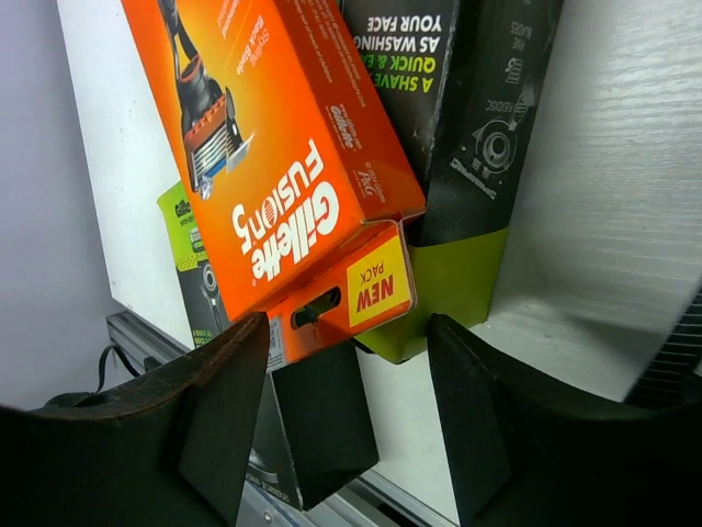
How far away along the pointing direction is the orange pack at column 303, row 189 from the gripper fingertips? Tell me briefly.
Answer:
Roughly 9mm.
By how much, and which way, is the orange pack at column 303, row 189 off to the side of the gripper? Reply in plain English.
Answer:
Roughly 10mm to the left for the orange pack at column 303, row 189.
